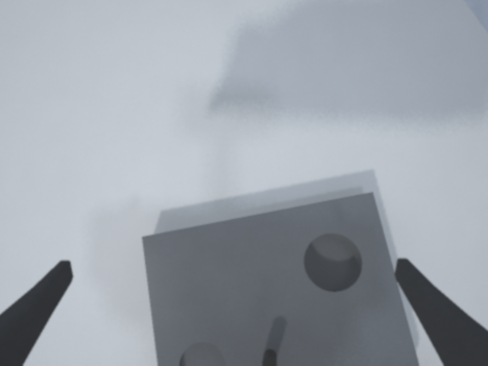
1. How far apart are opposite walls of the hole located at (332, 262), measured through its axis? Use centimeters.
3
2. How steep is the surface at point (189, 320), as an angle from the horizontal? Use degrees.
0
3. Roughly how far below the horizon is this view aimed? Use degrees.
77
